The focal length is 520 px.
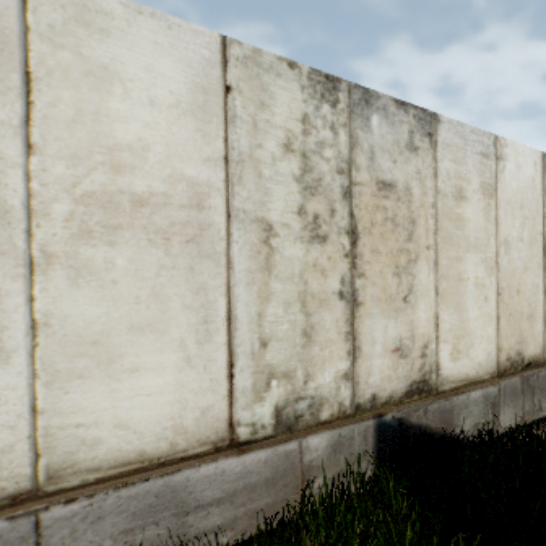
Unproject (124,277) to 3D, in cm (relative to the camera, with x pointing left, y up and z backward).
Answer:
(89, -3, -343)

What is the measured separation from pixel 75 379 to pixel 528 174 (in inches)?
230

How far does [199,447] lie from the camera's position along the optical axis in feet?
12.1

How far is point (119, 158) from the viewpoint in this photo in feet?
11.3

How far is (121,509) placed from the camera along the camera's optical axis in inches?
131

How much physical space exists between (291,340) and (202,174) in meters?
1.42

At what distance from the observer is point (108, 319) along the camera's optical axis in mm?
3368

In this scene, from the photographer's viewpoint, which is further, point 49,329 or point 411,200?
point 411,200

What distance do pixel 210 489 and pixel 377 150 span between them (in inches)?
125

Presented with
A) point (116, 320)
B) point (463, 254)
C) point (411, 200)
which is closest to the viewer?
point (116, 320)

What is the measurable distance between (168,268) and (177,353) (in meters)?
0.57

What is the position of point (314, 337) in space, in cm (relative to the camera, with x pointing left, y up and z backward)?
(-36, -53, -429)

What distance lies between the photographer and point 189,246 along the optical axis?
3.68 metres

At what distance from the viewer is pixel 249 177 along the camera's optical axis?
397 cm

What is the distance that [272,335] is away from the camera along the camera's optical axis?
4050mm

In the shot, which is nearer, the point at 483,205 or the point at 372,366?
the point at 372,366

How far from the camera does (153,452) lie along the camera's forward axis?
11.5ft

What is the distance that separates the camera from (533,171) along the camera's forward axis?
653 cm

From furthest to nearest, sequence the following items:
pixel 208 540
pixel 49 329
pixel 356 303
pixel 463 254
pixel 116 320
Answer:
pixel 463 254, pixel 356 303, pixel 208 540, pixel 116 320, pixel 49 329

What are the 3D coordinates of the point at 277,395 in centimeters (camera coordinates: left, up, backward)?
(-5, -96, -406)

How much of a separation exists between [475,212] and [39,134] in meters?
4.38

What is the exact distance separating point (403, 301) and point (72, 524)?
127 inches

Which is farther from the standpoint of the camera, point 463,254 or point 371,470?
point 463,254
